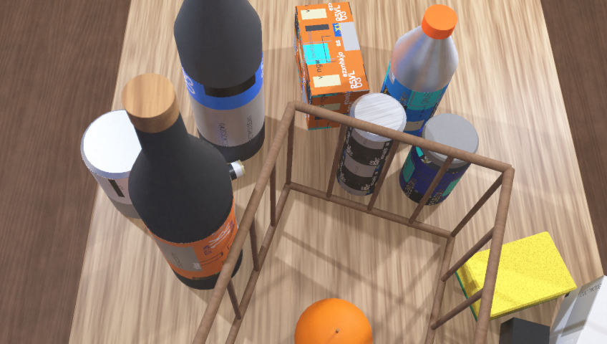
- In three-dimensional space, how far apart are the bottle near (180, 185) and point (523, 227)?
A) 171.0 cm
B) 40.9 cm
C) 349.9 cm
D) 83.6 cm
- B
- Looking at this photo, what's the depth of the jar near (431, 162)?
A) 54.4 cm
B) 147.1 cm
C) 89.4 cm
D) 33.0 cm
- A
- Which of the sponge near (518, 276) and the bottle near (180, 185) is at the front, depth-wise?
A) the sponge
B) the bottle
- B
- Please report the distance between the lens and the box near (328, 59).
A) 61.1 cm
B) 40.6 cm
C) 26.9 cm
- A
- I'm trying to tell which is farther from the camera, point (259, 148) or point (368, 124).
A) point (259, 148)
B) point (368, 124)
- A
